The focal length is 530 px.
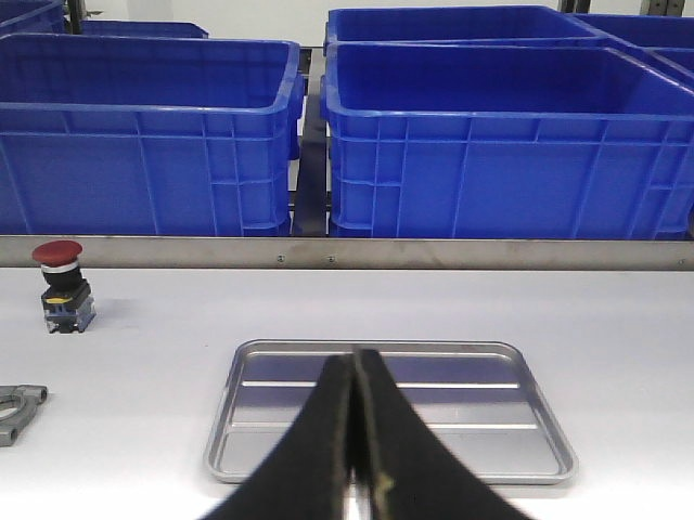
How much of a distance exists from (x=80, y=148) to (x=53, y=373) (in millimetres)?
234

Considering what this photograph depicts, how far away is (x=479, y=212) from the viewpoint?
0.592m

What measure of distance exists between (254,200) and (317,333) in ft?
0.576

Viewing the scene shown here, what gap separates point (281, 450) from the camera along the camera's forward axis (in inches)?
3.08

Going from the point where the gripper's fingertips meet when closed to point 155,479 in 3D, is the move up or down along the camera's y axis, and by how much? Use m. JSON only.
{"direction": "down", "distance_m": 0.112}

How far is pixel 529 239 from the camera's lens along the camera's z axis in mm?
603

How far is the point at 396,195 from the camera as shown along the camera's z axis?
579 mm

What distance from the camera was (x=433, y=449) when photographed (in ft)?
0.252

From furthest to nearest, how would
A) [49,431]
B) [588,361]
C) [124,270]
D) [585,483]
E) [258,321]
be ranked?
[124,270], [258,321], [588,361], [49,431], [585,483]

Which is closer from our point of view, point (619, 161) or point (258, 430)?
point (258, 430)

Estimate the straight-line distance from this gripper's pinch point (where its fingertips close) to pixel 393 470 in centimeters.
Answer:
4.5

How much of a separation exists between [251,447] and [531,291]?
34.2 centimetres

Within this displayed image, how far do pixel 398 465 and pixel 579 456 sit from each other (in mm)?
343

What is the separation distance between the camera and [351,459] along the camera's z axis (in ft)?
0.298

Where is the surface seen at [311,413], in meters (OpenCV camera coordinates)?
(-0.005, 0.027, 0.088)

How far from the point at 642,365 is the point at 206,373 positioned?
0.362 m

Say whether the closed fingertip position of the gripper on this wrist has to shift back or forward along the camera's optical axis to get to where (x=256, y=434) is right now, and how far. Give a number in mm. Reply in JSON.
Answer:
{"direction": "forward", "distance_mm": 252}

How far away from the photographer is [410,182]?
571mm

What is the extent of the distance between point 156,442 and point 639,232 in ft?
1.775

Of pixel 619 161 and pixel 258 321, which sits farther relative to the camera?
pixel 619 161

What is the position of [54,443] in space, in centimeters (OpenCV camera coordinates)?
(-19.4, 13.1, 36.1)

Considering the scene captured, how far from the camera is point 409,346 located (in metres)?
0.461

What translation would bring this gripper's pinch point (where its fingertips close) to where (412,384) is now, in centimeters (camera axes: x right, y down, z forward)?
(5.1, 7.5, 30.5)

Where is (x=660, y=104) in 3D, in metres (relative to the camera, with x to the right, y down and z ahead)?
(0.388, -0.175, 0.659)

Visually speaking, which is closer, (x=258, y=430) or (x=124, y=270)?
(x=258, y=430)

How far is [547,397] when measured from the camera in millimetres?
415

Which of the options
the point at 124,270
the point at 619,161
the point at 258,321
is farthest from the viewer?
the point at 124,270
